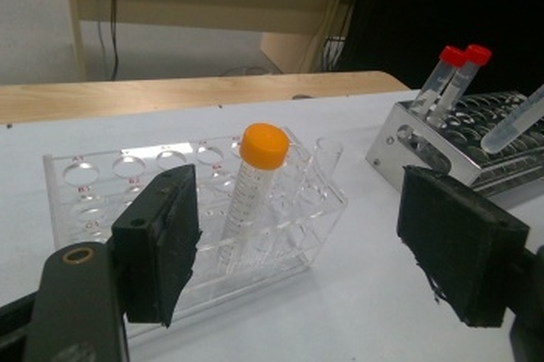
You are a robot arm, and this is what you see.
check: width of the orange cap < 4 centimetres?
Yes.
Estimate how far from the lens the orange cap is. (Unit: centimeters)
14.4 centimetres.
